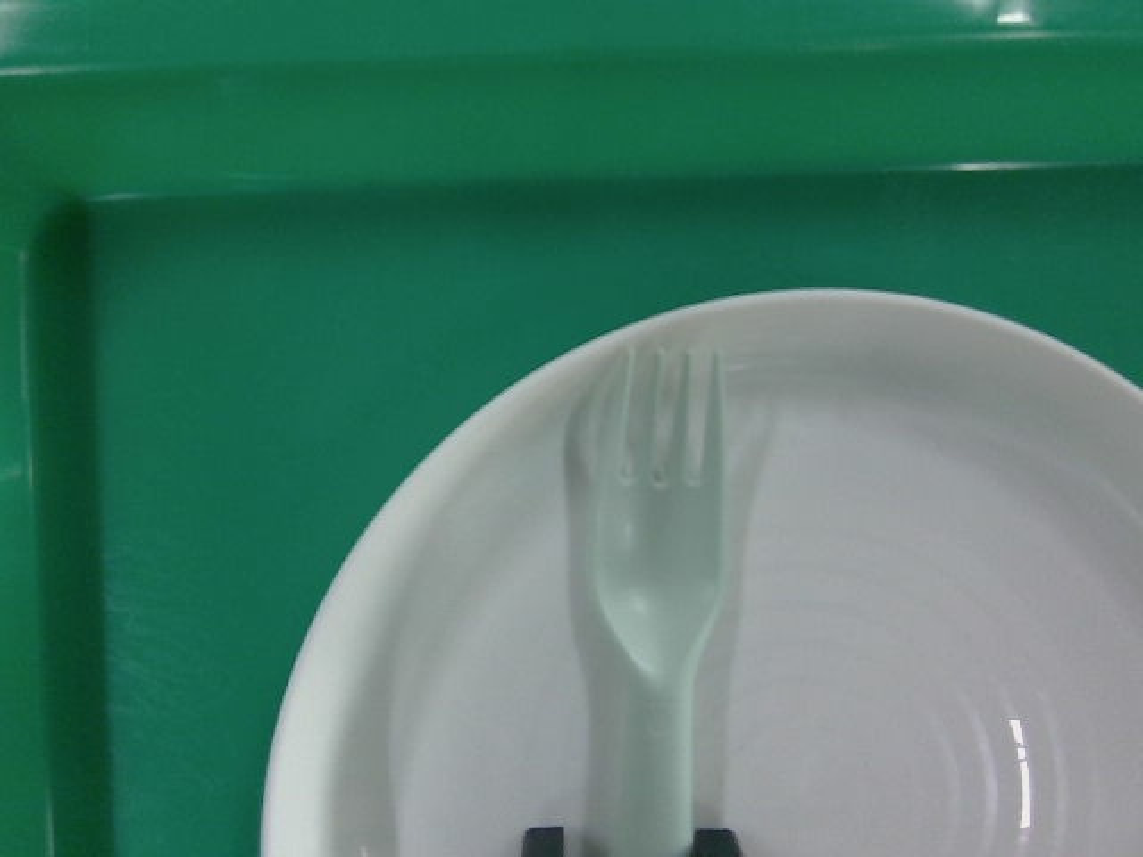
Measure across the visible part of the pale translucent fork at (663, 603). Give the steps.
True size: about 2.4 cm
Edges: (590, 603), (720, 603)
Apparent size = 720 - 590 = 130 px
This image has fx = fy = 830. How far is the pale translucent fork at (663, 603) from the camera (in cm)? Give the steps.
Depth = focal length * true size / apparent size = 830 * 2.4 / 130 = 15.3 cm
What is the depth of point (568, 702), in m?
0.15
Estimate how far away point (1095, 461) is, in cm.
14.9
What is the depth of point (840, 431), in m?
0.15
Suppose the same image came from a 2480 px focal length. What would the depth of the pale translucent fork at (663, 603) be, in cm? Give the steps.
Depth = focal length * true size / apparent size = 2480 * 2.4 / 130 = 45.8 cm
